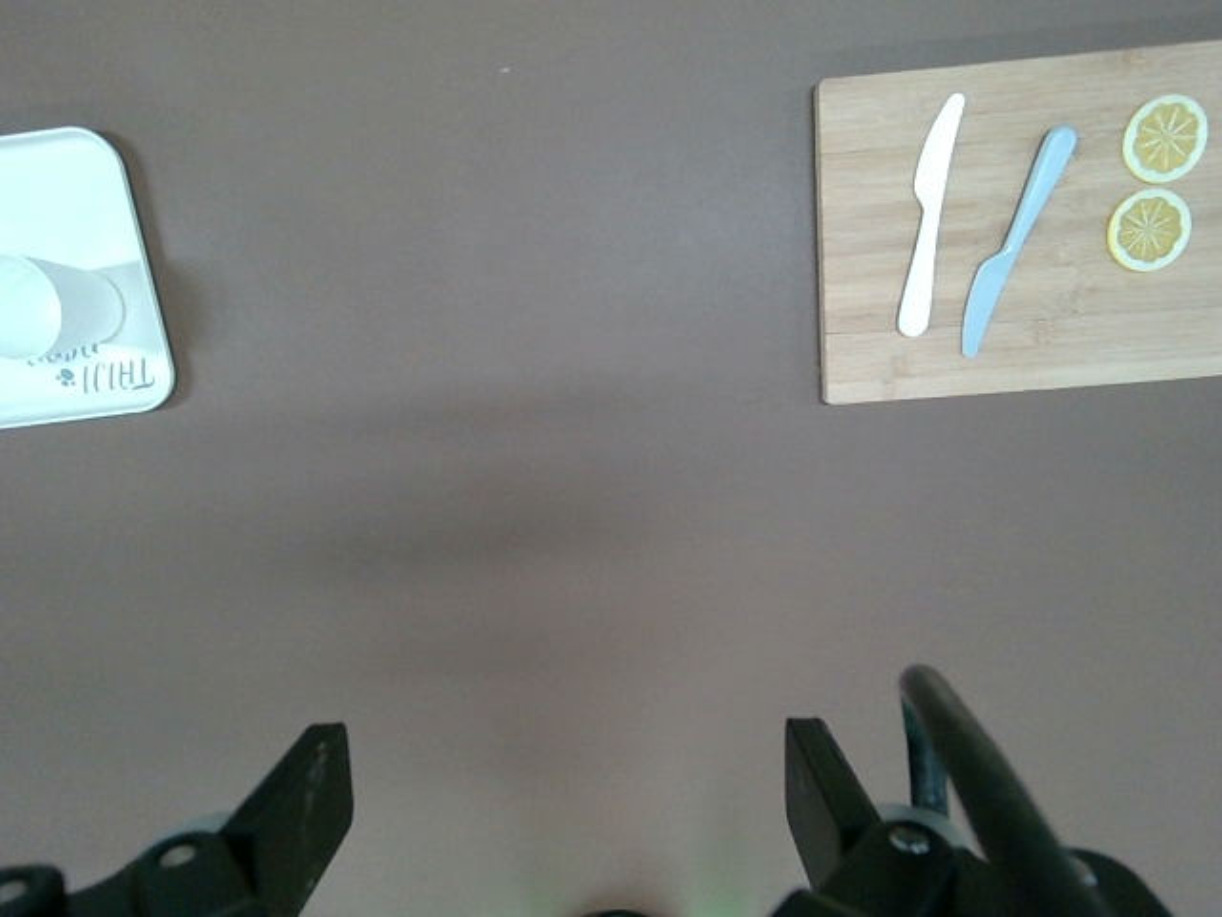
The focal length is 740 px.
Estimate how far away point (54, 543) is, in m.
0.64
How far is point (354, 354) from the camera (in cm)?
59.8
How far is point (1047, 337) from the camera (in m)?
0.57
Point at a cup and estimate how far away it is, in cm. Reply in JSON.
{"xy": [58, 306], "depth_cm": 52.5}
